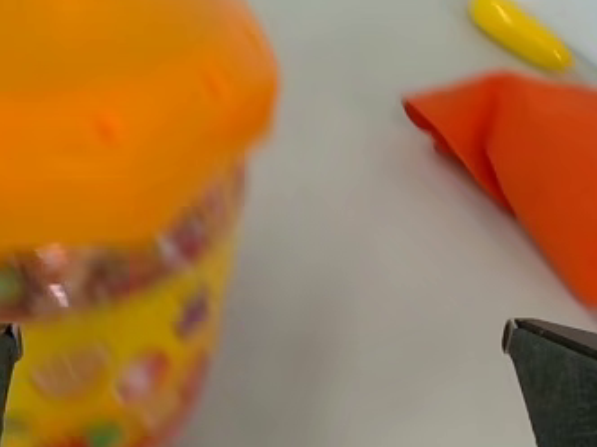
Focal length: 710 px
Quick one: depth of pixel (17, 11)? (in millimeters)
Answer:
approx. 138 millimeters
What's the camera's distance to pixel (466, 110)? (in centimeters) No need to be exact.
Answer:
approx. 49 centimeters
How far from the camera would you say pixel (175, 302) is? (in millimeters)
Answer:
approx. 174 millimeters
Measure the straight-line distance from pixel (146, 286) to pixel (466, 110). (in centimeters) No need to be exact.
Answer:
approx. 37 centimeters
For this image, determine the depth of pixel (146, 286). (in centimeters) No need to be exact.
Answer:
approx. 16 centimeters
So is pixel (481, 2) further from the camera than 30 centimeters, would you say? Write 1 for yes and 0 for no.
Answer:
1
